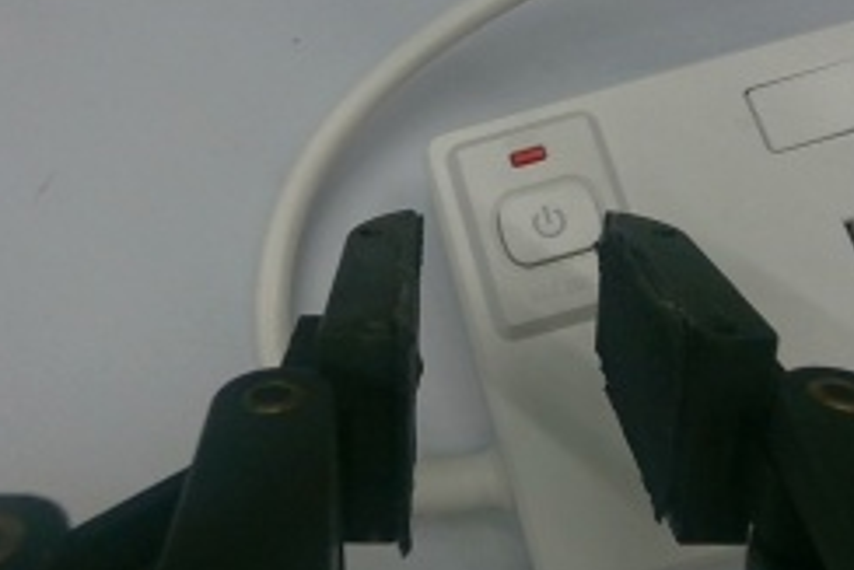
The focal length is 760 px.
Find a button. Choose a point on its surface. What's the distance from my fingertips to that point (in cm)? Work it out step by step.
Where the fingertips would meet: at (502, 288), depth ≈ 11.2 cm
Button: at (551, 218), depth ≈ 13.9 cm
Ahead = object depth - fingertip depth = 13.9 - 11.2 = 2.7 cm
Right of the fingertips ≈ 1.1 cm
Down from the fingertips ≈ -1.1 cm
Total distance = √(ahead² + right² + down²) = √(2.7² + 1.1² + (-1.1)²) = 3.1 cm
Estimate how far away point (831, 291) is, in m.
0.133
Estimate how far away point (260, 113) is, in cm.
18.0
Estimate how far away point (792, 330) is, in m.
0.132
